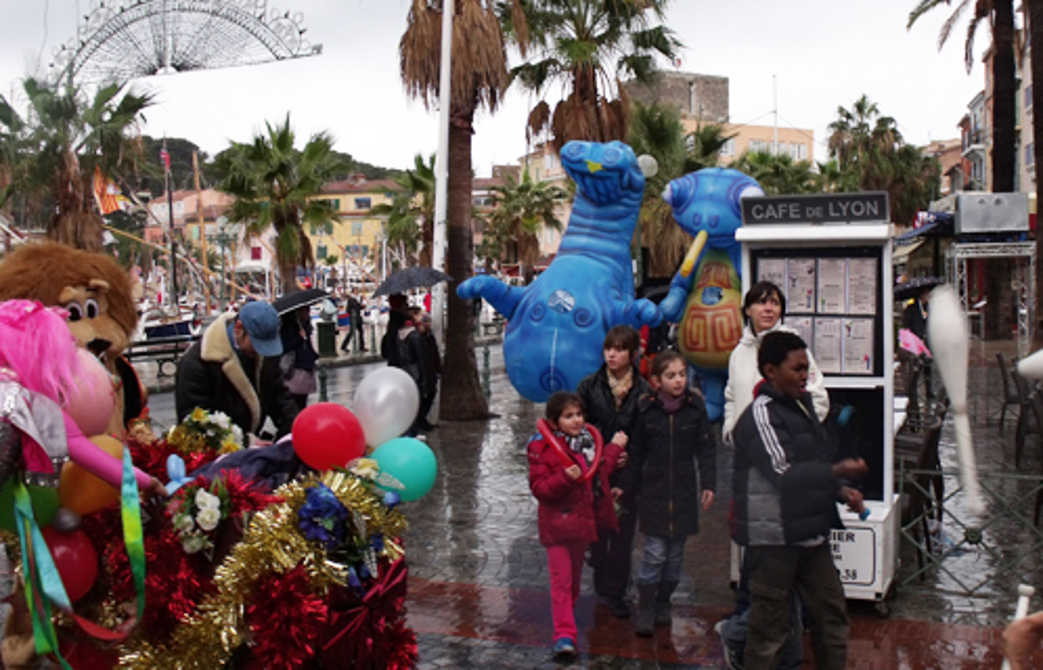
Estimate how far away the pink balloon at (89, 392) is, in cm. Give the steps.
Endpoints: (100, 360), (84, 434)
Actual size ≈ 29.0 cm
Size in pixels = √((100 − 84)² + (434 − 360)²) = 76 px
Focal length ≈ 1090 px
Depth = focal length × actual size ÷ size in pixels = 1090 × 29.0 ÷ 76 = 415.9 cm
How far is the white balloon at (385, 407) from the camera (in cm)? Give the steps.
Endpoints: (370, 370), (401, 436)
Actual size ≈ 31.2 cm
Size in pixels = √((401 − 370)² + (436 − 370)²) = 73 px
Depth = focal length × actual size ÷ size in pixels = 1090 × 31.2 ÷ 73 = 465.9 cm
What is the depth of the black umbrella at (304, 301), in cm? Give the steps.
Endpoints: (274, 308), (326, 291)
Actual size ≈ 37.1 cm
Size in pixels = √((326 − 274)² + (308 − 291)²) = 55 px
Depth = focal length × actual size ÷ size in pixels = 1090 × 37.1 ÷ 55 = 735.3 cm
